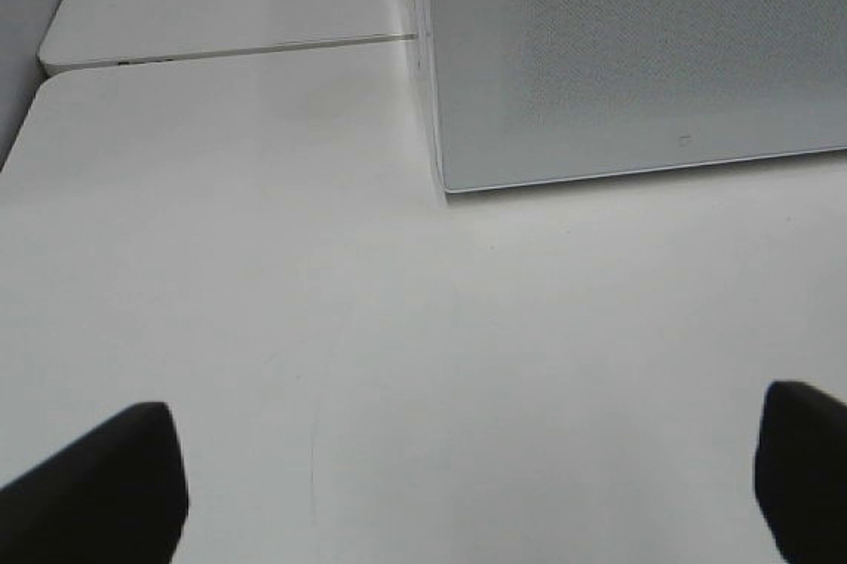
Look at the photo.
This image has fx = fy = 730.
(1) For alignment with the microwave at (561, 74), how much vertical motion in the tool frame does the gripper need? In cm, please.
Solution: up by 3.8 centimeters
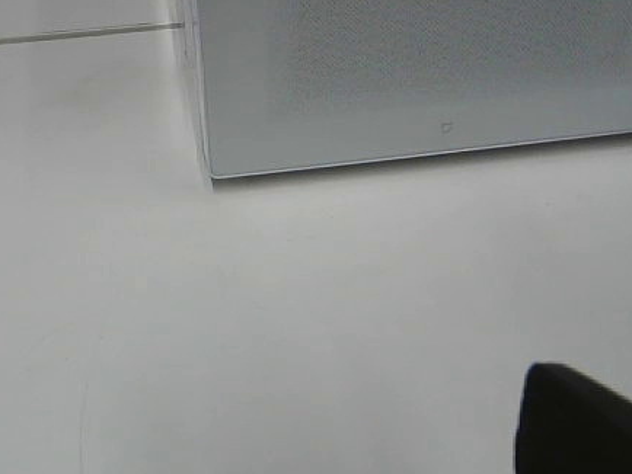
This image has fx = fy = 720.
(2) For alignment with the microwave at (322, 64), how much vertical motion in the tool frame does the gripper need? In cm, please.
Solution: up by 3.7 centimeters
